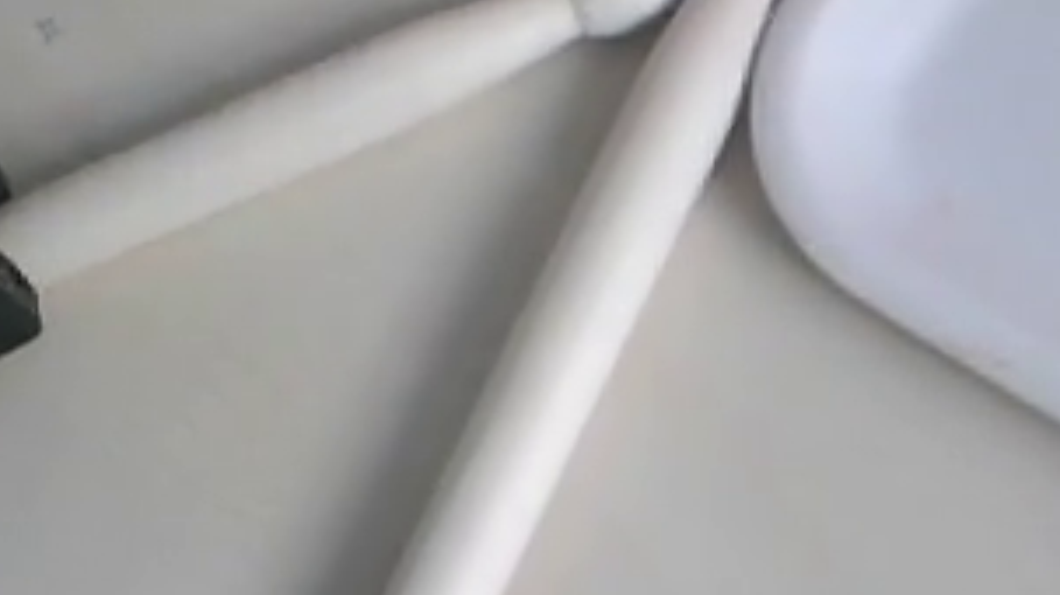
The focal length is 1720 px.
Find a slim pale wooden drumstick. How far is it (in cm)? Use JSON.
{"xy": [680, 113], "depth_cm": 23.8}
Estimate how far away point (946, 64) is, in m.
0.23
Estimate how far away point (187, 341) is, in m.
0.26
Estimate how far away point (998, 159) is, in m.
0.23
